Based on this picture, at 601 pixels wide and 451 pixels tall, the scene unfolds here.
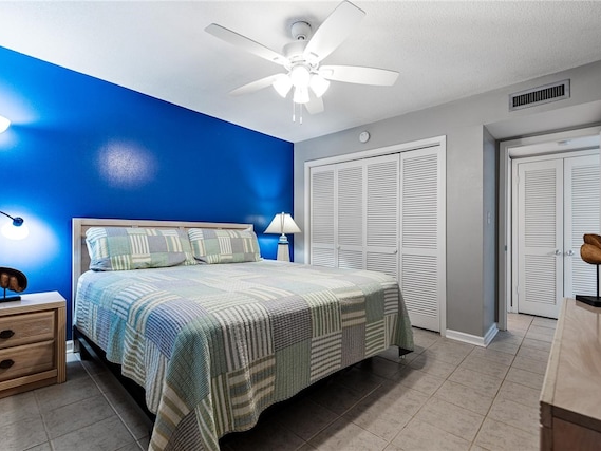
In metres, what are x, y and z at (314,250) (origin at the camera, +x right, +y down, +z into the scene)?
(0.21, 0.38, 4.46)

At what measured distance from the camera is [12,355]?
181 cm

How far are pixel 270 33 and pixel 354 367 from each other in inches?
101

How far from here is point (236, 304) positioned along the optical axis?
4.52 feet

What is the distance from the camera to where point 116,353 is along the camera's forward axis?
61.8 inches

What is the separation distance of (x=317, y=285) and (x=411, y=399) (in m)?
0.96

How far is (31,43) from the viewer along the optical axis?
2.20 metres

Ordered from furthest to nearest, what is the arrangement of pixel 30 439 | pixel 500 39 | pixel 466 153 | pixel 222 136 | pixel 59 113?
1. pixel 222 136
2. pixel 466 153
3. pixel 59 113
4. pixel 500 39
5. pixel 30 439

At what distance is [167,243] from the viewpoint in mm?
2741

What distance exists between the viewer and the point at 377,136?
12.1 ft

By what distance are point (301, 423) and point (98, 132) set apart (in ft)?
9.72

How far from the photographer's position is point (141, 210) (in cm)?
304

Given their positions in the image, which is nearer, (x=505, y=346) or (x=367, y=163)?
(x=505, y=346)

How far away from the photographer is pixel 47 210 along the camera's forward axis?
243 cm

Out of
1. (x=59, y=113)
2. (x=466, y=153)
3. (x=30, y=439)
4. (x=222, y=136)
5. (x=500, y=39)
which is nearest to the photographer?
(x=30, y=439)

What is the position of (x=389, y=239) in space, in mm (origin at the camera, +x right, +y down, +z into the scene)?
(1085, 170, 3644)

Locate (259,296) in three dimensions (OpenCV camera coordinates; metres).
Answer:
(-0.22, 0.37, 1.54)

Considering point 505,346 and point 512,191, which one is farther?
point 512,191

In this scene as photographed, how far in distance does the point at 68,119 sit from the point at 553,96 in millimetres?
4219

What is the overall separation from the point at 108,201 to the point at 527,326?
476 centimetres

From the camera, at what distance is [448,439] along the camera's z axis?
154cm

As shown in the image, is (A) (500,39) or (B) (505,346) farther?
(B) (505,346)

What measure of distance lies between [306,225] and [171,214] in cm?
201
